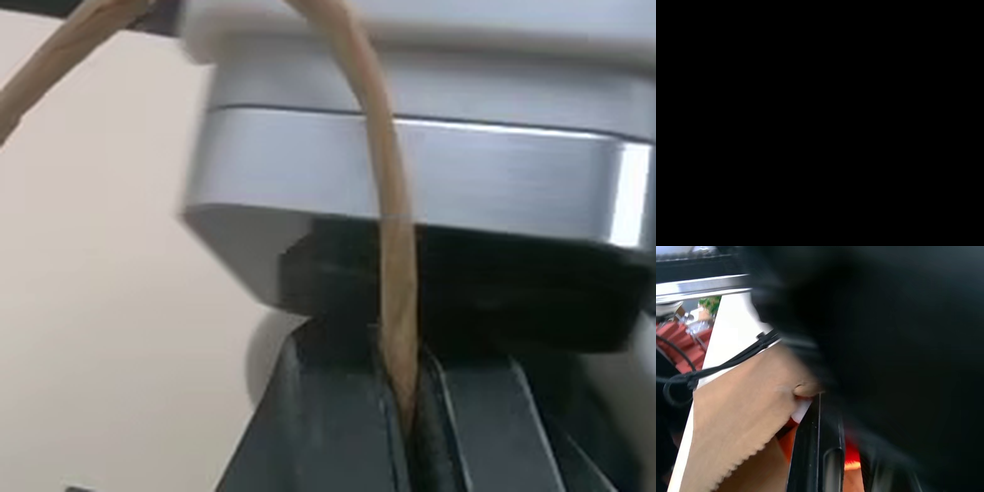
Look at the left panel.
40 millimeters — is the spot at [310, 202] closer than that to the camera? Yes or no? No.
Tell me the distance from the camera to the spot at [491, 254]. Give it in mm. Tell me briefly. 85 millimeters.
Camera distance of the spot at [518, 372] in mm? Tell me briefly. The spot at [518, 372] sits about 74 millimeters away.
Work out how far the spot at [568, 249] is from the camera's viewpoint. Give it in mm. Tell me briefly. I'd say 84 millimeters.
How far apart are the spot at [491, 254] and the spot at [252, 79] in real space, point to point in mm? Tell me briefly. Approximately 27 millimeters.
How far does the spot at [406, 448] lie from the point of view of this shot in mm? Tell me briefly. About 73 millimeters from the camera.
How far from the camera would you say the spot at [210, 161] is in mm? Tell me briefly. About 93 millimeters.
